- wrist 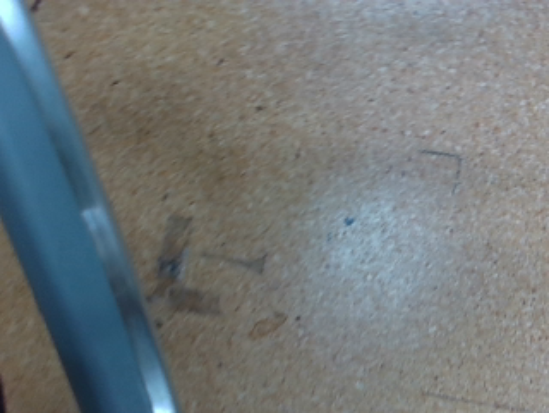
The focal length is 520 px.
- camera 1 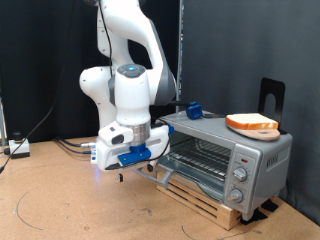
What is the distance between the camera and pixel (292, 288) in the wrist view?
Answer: Approx. 23.0 cm
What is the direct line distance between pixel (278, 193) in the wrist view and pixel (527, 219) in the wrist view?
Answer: Approx. 10.1 cm
